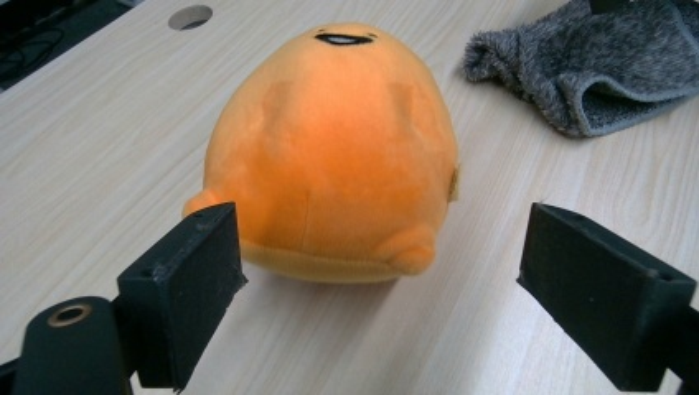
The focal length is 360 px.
Pulling the grey cloth near (602, 68) toward the side edge of the photo it's closest to: right or left?
A) left B) right

B

Scanning this image right to left, as in Arabic, would you reach the grey cloth near (602, 68) after or before the centre?
A) before B) after

A

